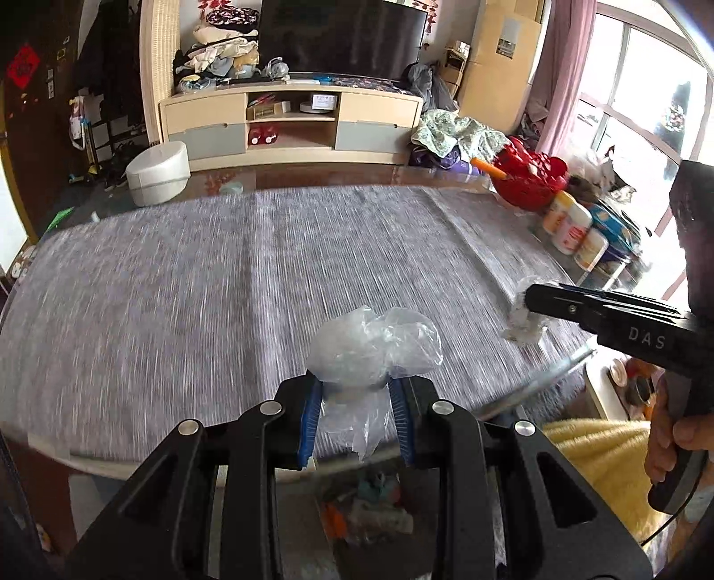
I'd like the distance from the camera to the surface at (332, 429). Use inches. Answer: 4.3
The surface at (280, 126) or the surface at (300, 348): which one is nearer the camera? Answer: surface at (300, 348)
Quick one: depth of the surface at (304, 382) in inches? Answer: 3.7
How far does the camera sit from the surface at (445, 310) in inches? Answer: 11.8
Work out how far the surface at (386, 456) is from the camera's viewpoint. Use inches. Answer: 7.5
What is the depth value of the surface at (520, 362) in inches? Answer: 10.3
